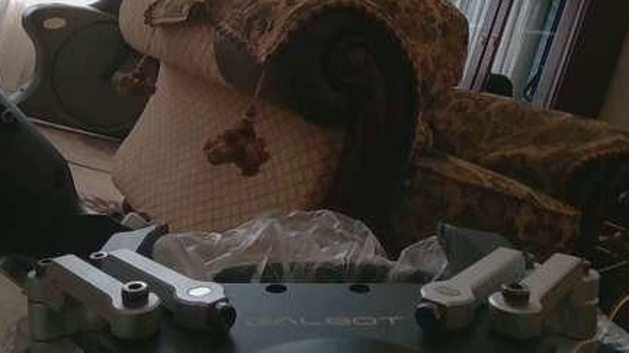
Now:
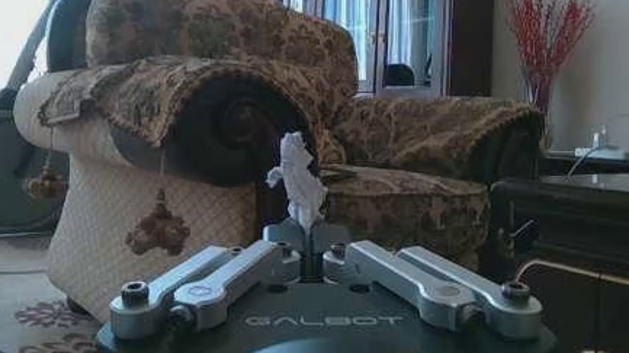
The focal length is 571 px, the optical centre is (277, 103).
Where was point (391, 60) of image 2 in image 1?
[493, 68]
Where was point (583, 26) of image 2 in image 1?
out of view
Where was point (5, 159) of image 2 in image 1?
[97, 61]
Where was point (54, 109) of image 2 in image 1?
[161, 10]
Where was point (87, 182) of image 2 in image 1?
[175, 91]
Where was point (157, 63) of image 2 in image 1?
out of view
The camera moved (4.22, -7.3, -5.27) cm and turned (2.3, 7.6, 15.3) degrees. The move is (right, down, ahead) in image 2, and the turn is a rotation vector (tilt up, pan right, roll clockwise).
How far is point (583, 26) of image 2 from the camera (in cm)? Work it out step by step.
Same point in image 1: out of view, so can't triangulate
Estimated depth ≈ 270.7 cm
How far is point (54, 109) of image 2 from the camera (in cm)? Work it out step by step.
Same point in image 1: (161, 10)
Lens distortion: small
Corrected for the turn = (161, 10) rotated by (-2.3, -7.6, -15.3) degrees = (63, 75)
Disparity in y = 75 - 109 = -34 px
Pixels from centre = 75 - 103 = -28 px
Depth = (focal length × move down - pixels from centre × move ahead) / disparity = (571 × (-7.3) - (-28) × (-5.27)) / (-34) = (-4168.3 - 147.56) / (-34) = -4315.86 / (-34) = 126.9 cm
